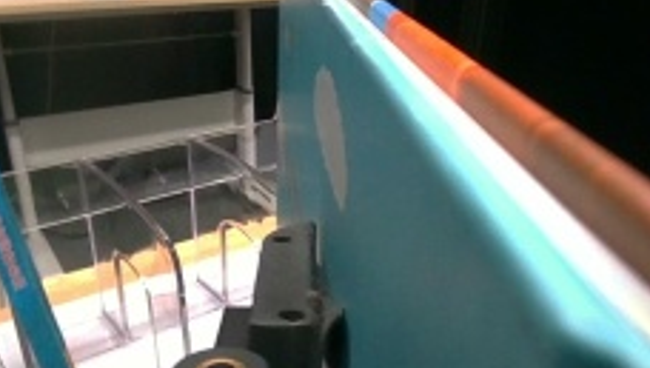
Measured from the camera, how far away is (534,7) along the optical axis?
1.610 metres

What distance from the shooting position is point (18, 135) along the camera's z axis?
1727 millimetres

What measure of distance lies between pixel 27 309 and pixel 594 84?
151.7 centimetres

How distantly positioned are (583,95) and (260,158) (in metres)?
1.248

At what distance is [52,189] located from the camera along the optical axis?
0.393 metres

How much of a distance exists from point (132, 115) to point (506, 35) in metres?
1.129

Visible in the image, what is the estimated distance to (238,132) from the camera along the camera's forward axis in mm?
462

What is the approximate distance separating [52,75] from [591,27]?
1460 millimetres

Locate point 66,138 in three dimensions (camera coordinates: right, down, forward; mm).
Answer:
(-774, -135, 1844)

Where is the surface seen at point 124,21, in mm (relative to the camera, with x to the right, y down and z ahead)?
(-617, -494, 1922)

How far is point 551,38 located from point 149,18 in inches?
46.57

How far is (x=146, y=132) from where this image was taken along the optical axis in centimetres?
199.9

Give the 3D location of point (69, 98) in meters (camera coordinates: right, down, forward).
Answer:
(-0.779, -0.259, 1.886)

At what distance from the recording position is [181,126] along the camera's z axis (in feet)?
6.789

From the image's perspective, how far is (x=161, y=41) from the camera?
6.585 ft

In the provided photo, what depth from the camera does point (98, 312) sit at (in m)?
0.443

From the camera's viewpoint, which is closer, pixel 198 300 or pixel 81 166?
pixel 81 166

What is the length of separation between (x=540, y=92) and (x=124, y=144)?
1238mm

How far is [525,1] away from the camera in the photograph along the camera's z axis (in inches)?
64.22
